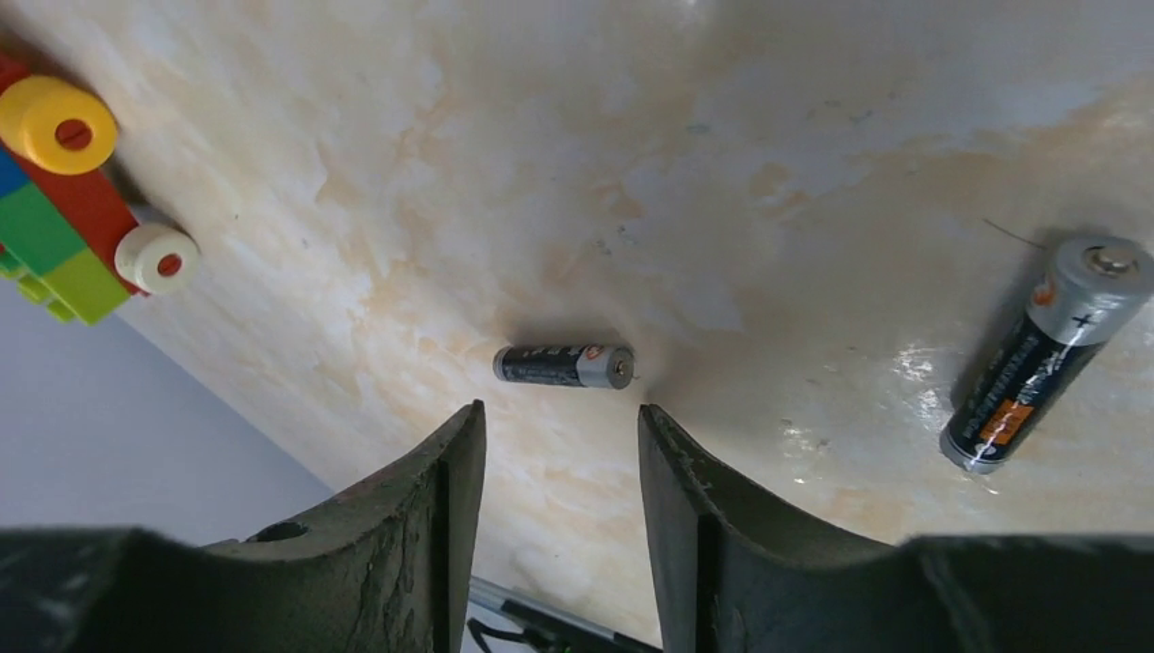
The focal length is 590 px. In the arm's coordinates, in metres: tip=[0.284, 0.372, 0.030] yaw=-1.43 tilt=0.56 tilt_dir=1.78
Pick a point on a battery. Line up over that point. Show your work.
Battery: at (574, 366)
Where the gripper would land: (588, 375)
Error right in the picture ≈ 0.001 m
Error up in the picture ≈ 0.017 m
Picture right, in the arm's axes = (cos(yaw), sin(yaw)) = (cos(-1.43), sin(-1.43)) = (0.140, -0.990)
Picture up, in the arm's axes = (-sin(yaw), cos(yaw)) = (0.990, 0.140)
Move = error right * picture right + error up * picture up = 0.001 * (0.140, -0.990) + 0.017 * (0.990, 0.140) = (0.017, 0.001) m
New position = tip + move = (0.284, 0.372) + (0.017, 0.001) = (0.301, 0.373) m
Distance to move = sqrt(0.017^2 + 0.001^2) = 0.017 m
Lined up already (within 0.02 m)? 0.017 < 0.02, so yes
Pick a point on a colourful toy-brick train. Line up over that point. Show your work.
Colourful toy-brick train: at (86, 257)
Where the gripper would land: (588, 375)
Error right in the picture ≈ -0.197 m
Error up in the picture ≈ -0.029 m (measured in the arm's xy plane; from this camera angle, the point appears above the landing spot)
Picture right, in the arm's axes = (cos(yaw), sin(yaw)) = (cos(-1.43), sin(-1.43)) = (0.140, -0.990)
Picture up, in the arm's axes = (-sin(yaw), cos(yaw)) = (0.990, 0.140)
Move = error right * picture right + error up * picture up = -0.197 * (0.140, -0.990) + (-0.029) * (0.990, 0.140) = (-0.056, 0.191) m
New position = tip + move = (0.284, 0.372) + (-0.056, 0.191) = (0.228, 0.563) m
Distance to move = sqrt((-0.056)^2 + 0.191^2) = 0.199 m
Lined up already (within 0.02 m)? 0.199 >= 0.02, so no
